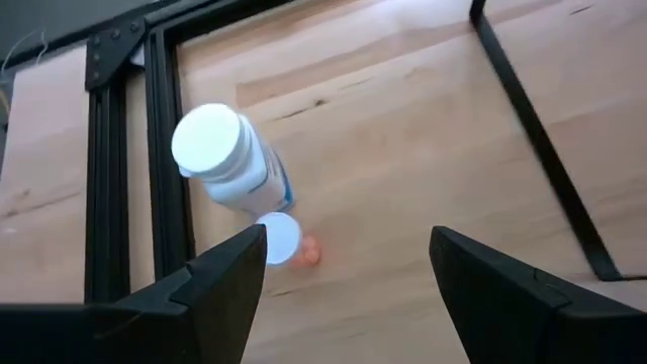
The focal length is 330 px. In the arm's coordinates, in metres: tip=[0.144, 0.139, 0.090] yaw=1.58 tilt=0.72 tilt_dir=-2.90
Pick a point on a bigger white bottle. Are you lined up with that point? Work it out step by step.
Bigger white bottle: pixel (223, 156)
Where the gripper would land, going straight down: (376, 272)
Offset right in the picture ~ -0.068 m
Offset up in the picture ~ 0.050 m
Picture right, in the arm's axes = (cos(yaw), sin(yaw)) = (cos(1.58), sin(1.58)) = (-0.009, 1.000)
Picture up, in the arm's axes = (-sin(yaw), cos(yaw)) = (-1.000, -0.009)
Move = offset right * picture right + offset up * picture up = -0.068 * (-0.009, 1.000) + 0.050 * (-1.000, -0.009) = (-0.049, -0.068) m
New position = tip + move = (0.144, 0.139) + (-0.049, -0.068) = (0.095, 0.071) m
Distance to move = sqrt((-0.049)**2 + (-0.068)**2) = 0.084 m
Lined up (within 0.02 m)? 0.084 >= 0.02, so no
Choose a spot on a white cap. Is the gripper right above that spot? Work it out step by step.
White cap: pixel (281, 225)
Where the gripper would land, going straight down: (376, 272)
Offset right in the picture ~ -0.044 m
Offset up in the picture ~ 0.018 m
Picture right, in the arm's axes = (cos(yaw), sin(yaw)) = (cos(1.58), sin(1.58)) = (-0.009, 1.000)
Picture up, in the arm's axes = (-sin(yaw), cos(yaw)) = (-1.000, -0.009)
Move = offset right * picture right + offset up * picture up = -0.044 * (-0.009, 1.000) + 0.018 * (-1.000, -0.009) = (-0.018, -0.044) m
New position = tip + move = (0.144, 0.139) + (-0.018, -0.044) = (0.126, 0.095) m
Distance to move = sqrt((-0.018)**2 + (-0.044)**2) = 0.048 m
Lined up (within 0.02 m)? 0.048 >= 0.02, so no
